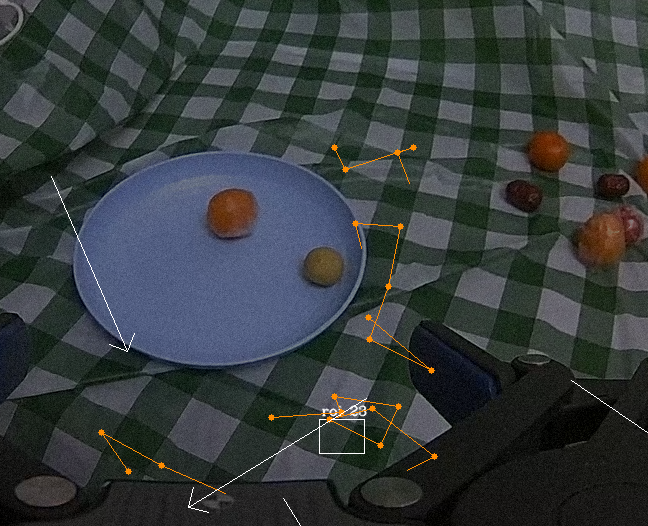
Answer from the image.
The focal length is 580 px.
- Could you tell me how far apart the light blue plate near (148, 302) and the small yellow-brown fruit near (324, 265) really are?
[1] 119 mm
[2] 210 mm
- 1
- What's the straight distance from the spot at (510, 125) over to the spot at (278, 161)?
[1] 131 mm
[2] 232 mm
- 2
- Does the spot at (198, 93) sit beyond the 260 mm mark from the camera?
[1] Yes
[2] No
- 1
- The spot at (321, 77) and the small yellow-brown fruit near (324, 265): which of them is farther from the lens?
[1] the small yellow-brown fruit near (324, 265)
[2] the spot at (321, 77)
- 2
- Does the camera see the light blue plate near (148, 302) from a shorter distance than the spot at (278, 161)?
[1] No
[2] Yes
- 2
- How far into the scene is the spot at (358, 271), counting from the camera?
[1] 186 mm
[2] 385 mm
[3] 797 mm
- 2
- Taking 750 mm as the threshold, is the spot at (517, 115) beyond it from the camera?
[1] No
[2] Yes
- 1
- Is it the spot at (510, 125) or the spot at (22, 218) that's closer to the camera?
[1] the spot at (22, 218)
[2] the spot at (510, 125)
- 1
